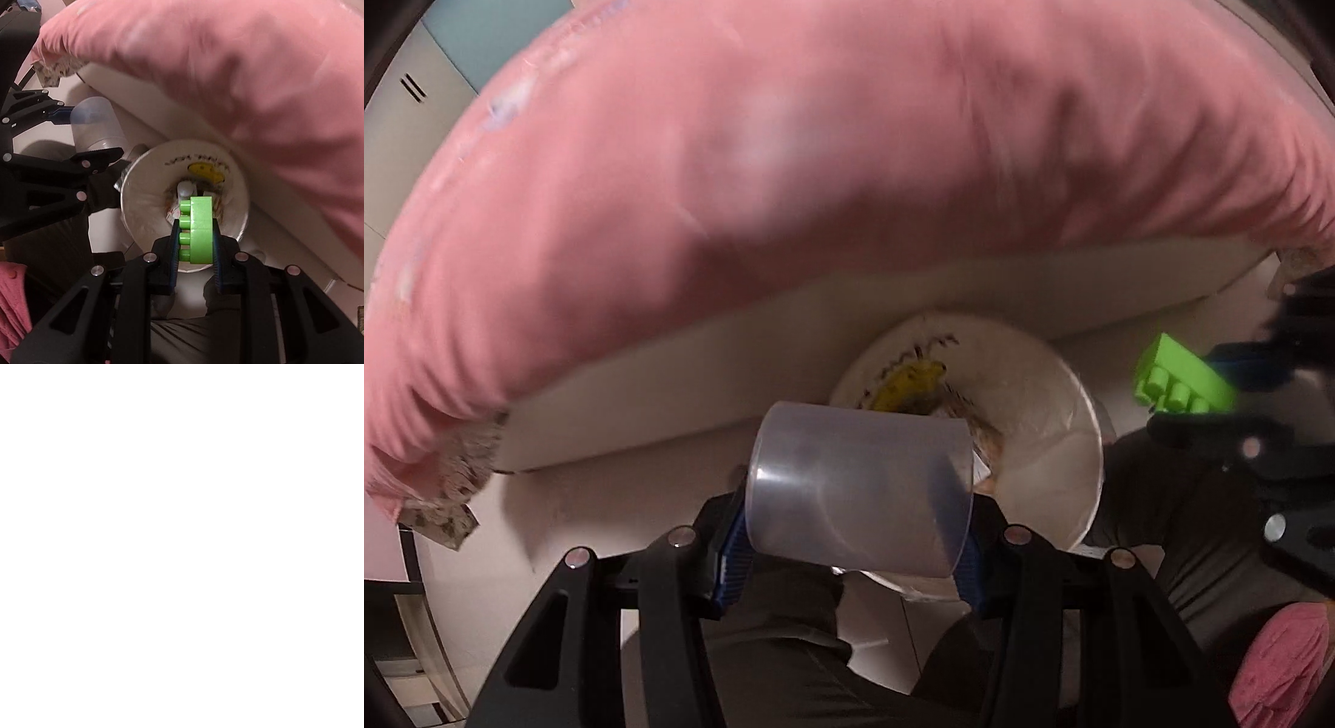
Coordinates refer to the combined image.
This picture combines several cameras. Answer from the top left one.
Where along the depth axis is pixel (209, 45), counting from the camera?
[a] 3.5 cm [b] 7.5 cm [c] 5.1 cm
b

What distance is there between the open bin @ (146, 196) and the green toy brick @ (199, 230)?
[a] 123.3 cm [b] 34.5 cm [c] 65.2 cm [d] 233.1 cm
b

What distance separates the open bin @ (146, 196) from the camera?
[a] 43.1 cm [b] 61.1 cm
a

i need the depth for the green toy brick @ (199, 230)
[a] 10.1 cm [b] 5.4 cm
a

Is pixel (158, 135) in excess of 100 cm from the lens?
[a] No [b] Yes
a

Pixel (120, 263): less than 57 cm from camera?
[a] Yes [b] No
a

